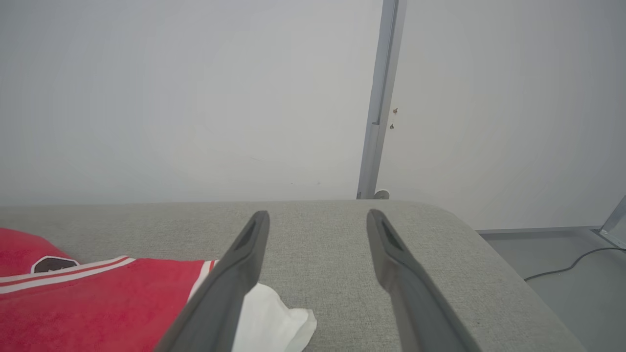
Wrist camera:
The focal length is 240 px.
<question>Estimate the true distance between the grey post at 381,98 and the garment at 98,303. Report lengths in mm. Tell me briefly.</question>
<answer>The distance of the grey post at 381,98 from the garment at 98,303 is about 597 millimetres.</answer>
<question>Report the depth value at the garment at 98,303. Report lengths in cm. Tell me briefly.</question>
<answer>The garment at 98,303 is at a depth of 20.7 centimetres.</answer>
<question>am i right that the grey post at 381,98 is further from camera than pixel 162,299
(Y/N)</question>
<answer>Y.</answer>
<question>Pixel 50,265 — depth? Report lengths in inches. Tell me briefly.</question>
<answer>The distance between the lens and pixel 50,265 is 8.7 inches.</answer>
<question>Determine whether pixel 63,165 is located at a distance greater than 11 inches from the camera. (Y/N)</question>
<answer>Y.</answer>
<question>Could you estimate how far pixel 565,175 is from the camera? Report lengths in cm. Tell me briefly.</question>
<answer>The range from the camera to pixel 565,175 is 75.2 centimetres.</answer>
